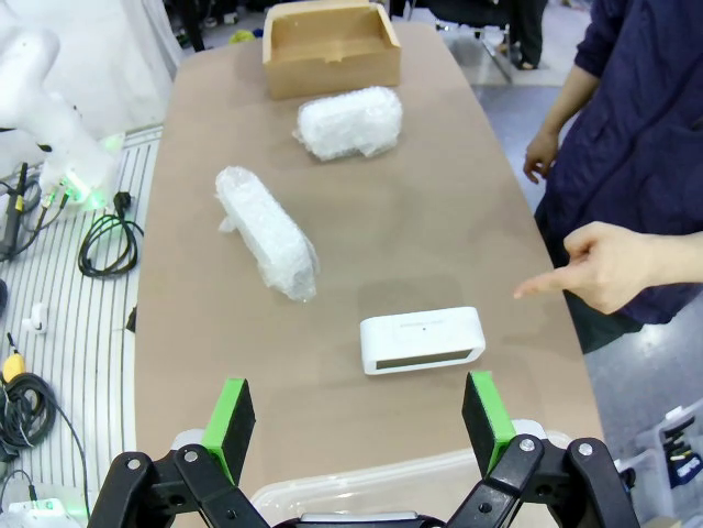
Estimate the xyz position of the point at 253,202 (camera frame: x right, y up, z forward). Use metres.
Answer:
(-0.126, 0.089, 0.497)

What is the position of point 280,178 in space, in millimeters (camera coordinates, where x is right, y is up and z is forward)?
(-112, 147, 611)

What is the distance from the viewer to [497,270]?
0.528m

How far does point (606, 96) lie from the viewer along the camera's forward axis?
0.468 m

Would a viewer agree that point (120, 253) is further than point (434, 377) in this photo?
Yes

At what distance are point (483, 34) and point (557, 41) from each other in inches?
24.81

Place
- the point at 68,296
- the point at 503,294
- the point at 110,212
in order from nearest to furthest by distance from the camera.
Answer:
the point at 503,294 → the point at 68,296 → the point at 110,212

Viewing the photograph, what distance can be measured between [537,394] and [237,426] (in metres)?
0.439

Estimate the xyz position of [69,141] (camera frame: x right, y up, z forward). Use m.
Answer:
(-0.597, 0.277, 0.668)

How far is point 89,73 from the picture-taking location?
4.789ft

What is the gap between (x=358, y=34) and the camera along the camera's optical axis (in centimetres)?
76.8

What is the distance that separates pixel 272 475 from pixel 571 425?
1.221ft

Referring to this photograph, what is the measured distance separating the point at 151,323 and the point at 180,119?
0.414 metres

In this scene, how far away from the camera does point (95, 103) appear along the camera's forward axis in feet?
5.325

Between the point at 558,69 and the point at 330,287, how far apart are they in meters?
2.577

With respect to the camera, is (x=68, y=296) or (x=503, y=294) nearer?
(x=503, y=294)

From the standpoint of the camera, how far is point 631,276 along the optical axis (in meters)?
0.335

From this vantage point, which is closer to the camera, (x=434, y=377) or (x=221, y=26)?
(x=434, y=377)

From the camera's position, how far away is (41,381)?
57.9 cm

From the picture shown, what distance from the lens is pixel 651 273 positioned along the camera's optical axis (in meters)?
0.336

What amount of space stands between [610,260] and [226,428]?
371mm

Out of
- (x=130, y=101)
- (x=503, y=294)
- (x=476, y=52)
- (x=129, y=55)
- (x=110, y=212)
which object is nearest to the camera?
(x=503, y=294)

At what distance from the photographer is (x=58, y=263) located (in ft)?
2.353
